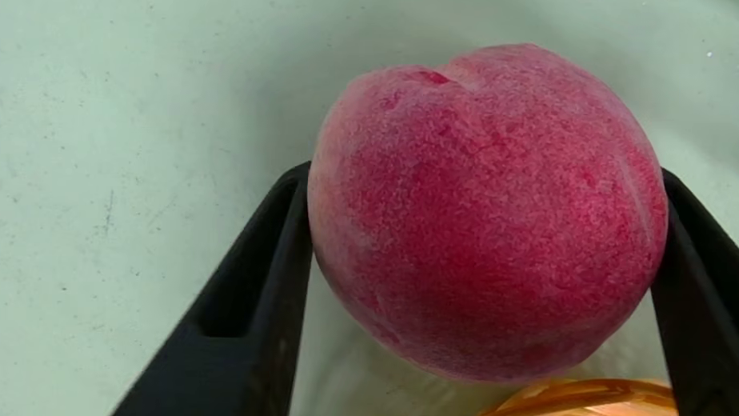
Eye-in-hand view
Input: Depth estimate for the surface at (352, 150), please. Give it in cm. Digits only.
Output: 7.9
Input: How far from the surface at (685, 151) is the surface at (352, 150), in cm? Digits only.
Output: 10.5
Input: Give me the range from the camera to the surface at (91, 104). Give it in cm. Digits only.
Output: 15.4
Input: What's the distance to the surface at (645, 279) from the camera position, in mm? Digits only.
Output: 80
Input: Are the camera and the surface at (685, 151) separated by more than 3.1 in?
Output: Yes.
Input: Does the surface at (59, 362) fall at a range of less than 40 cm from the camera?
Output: Yes.
